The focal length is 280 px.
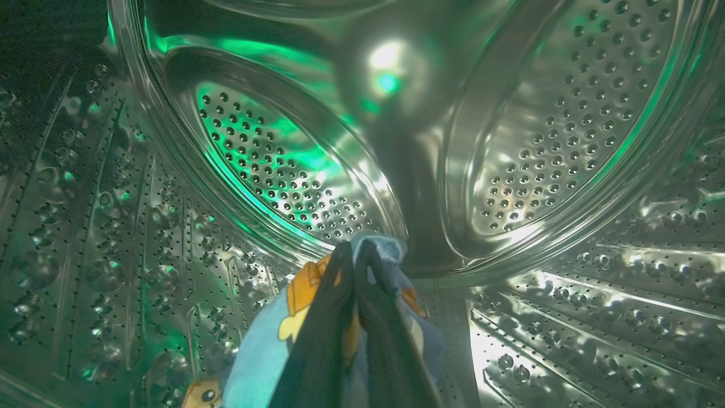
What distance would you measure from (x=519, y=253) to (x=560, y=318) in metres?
0.076

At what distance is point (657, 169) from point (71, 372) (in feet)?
1.454

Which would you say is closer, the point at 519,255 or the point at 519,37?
the point at 519,37

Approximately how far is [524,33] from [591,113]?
0.293 ft

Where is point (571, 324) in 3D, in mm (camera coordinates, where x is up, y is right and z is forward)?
(-110, 182, 239)

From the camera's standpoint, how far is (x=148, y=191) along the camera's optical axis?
249 mm

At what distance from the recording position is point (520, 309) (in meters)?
0.283

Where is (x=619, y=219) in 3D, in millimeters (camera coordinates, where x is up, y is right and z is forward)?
(-18, 230, 244)

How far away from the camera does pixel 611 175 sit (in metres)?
0.243

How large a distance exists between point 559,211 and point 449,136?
134mm

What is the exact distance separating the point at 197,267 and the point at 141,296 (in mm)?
52

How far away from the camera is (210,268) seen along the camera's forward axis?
27.5 cm

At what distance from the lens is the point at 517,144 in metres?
0.269

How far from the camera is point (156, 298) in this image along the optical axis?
0.751 ft

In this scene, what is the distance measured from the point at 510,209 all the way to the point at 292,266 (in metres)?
0.250

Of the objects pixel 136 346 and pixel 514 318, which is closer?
pixel 136 346

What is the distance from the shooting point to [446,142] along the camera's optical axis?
0.277 m

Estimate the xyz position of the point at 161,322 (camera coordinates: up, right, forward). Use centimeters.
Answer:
(-10.1, -16.4, 22.5)

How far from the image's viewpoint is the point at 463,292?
13.16 inches

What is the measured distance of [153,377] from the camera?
8.03 inches

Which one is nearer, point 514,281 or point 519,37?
point 519,37
